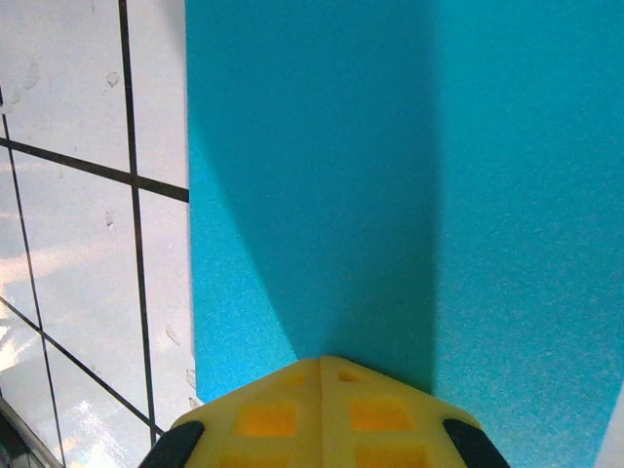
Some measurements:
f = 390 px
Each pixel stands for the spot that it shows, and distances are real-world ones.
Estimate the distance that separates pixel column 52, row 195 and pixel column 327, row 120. 0.139m.
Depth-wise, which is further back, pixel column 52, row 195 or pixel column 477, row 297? Pixel column 52, row 195.
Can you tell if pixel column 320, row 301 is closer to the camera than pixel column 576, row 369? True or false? False.
